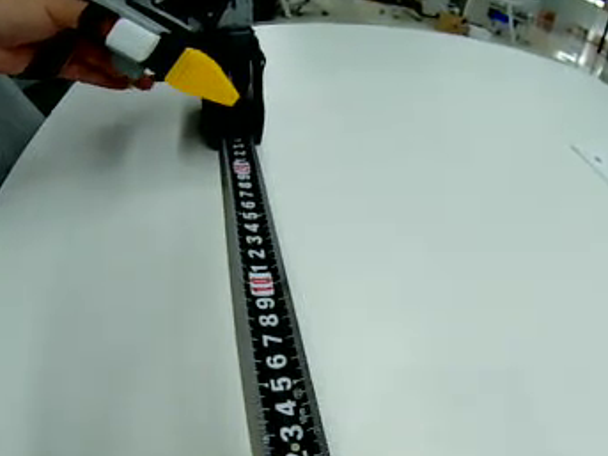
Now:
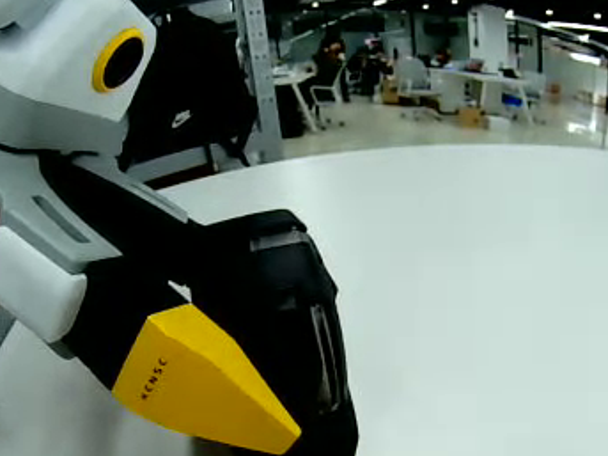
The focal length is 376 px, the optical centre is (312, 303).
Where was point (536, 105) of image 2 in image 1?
[523, 26]
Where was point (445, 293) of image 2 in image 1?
[350, 92]
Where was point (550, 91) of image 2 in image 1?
[543, 17]
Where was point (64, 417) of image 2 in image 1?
[96, 150]
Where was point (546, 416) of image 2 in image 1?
[395, 141]
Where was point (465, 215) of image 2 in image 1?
[383, 63]
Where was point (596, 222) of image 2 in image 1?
[491, 83]
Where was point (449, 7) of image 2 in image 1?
out of view
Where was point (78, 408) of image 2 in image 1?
[107, 144]
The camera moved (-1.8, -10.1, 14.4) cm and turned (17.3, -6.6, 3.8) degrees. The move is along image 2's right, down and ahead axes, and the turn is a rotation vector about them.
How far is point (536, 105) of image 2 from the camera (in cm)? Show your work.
Same point in image 1: (523, 26)
Lens distortion: too large to triangulate
Depth ≈ 387.3 cm
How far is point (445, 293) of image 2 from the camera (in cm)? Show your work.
Same point in image 1: (350, 92)
Lens distortion: too large to triangulate
Depth ≈ 23.5 cm
